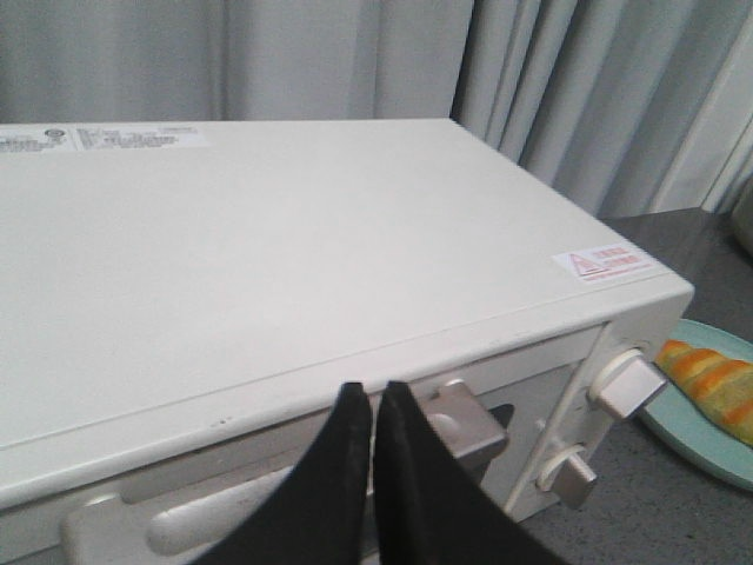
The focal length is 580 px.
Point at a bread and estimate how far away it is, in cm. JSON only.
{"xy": [718, 381], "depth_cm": 47.7}
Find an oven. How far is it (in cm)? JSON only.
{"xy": [210, 273], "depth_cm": 20.3}
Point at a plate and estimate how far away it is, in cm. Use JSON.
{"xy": [671, 414], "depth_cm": 47.6}
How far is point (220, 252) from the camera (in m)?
0.21
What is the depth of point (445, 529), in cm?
6.7
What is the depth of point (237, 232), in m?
0.23
